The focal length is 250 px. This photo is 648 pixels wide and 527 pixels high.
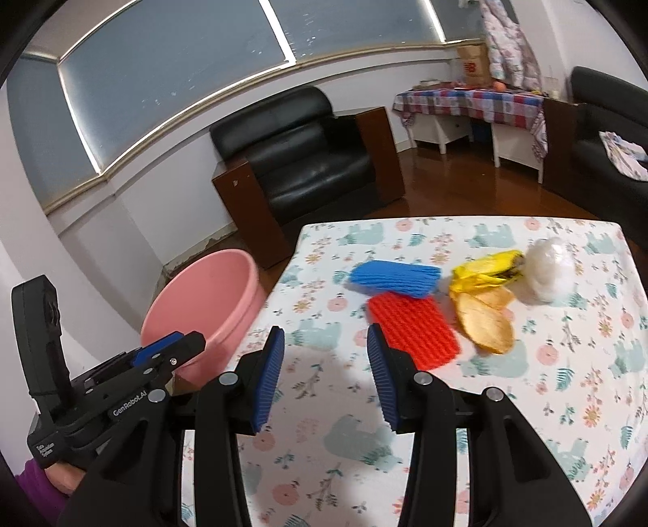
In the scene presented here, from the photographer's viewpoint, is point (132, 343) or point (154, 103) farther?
point (154, 103)

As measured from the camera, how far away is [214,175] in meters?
1.003

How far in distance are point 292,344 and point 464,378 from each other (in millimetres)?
175

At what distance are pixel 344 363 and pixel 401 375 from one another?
15.0 cm

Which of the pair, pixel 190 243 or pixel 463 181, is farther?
pixel 190 243

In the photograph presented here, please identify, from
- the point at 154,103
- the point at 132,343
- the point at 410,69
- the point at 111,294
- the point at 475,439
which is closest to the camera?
the point at 475,439

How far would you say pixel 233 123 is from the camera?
4.333 feet

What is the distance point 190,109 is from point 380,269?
172.4 cm

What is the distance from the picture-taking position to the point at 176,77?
3.525 feet

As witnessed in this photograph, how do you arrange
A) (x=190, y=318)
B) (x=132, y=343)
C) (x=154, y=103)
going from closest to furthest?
(x=190, y=318) < (x=132, y=343) < (x=154, y=103)

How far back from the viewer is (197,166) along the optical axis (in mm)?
1492

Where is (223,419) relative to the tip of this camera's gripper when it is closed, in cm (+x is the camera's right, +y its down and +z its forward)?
(-3.0, 0.7, -7.2)

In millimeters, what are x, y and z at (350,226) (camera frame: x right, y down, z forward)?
(38, -61, 368)

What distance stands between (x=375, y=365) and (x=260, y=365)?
5.0cm

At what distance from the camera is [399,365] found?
87mm

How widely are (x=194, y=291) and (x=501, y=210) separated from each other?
132.8 cm

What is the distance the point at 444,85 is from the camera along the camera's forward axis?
4.814 ft

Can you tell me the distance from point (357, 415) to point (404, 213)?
3.986ft

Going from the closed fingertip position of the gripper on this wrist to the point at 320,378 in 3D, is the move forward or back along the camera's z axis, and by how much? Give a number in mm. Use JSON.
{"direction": "forward", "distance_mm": 89}

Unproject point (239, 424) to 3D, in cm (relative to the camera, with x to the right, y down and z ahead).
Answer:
(-2.6, 4.9, 6.3)

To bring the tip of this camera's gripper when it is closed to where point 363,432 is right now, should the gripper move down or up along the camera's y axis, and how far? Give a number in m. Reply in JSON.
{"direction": "down", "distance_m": 0.095}

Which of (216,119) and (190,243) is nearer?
(216,119)

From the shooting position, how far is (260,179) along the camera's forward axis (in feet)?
4.366

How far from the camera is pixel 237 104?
1.332 meters

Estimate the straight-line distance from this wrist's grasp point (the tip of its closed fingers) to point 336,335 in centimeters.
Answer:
12.6

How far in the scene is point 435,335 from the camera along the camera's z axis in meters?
0.189

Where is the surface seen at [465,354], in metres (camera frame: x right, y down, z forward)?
(0.122, 0.076, 0.182)
